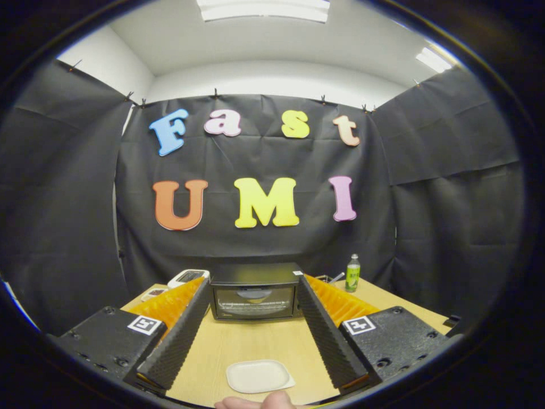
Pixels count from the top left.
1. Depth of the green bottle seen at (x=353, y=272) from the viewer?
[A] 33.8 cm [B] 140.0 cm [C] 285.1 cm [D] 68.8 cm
[D] 68.8 cm
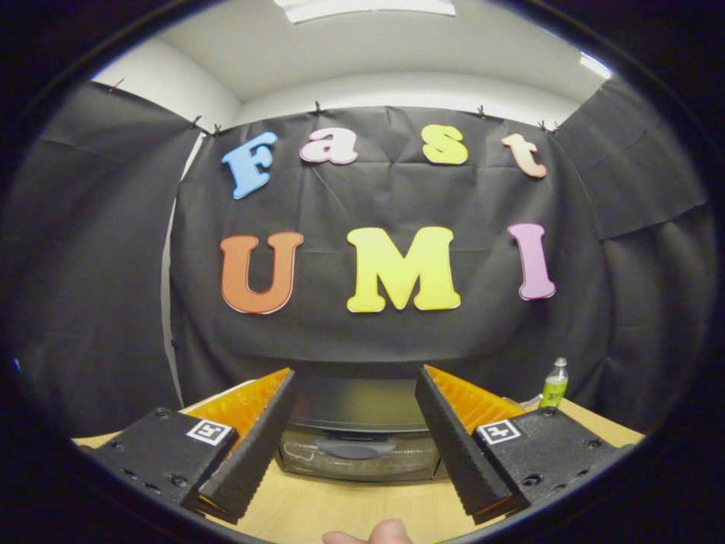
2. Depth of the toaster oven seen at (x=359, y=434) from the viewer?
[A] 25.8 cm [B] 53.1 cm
[A] 25.8 cm
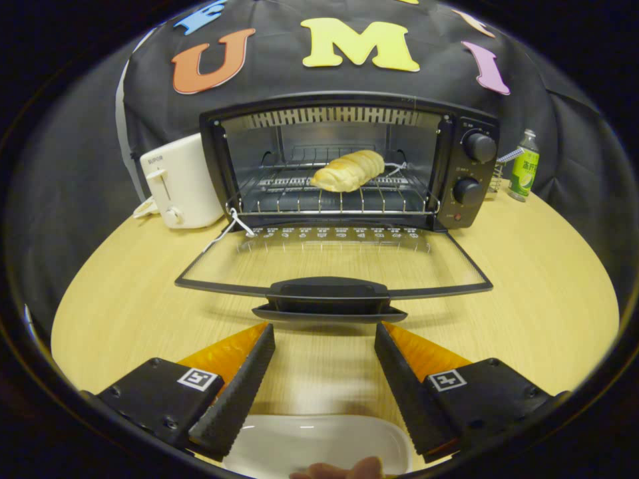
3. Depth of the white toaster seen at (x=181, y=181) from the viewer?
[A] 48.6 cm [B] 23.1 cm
[B] 23.1 cm
